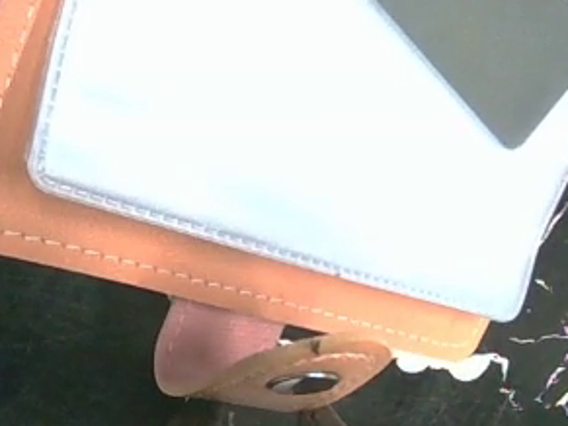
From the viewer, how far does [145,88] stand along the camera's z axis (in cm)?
11.6

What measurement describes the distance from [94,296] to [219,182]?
0.089ft

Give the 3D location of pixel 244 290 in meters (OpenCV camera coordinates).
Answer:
(-0.006, 0.013, 0.135)

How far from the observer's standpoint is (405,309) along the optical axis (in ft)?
0.498

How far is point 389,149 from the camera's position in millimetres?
137

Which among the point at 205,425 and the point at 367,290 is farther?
the point at 367,290

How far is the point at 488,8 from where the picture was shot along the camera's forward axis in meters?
0.138

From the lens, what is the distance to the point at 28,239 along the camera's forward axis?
0.385ft

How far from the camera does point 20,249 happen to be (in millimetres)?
118

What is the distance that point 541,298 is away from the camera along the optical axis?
0.178 meters

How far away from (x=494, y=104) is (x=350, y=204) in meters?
0.031

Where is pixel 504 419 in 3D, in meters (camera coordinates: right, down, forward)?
(0.050, 0.046, 0.186)

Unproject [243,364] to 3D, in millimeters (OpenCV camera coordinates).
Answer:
(-7, 24, 132)

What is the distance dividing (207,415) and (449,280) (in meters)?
0.051

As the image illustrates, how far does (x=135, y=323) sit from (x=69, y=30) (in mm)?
48

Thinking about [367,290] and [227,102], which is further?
[367,290]

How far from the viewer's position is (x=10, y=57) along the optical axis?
0.355 ft

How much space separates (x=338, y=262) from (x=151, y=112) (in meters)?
0.040

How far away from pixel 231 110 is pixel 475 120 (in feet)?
0.146

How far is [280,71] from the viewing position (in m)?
0.125
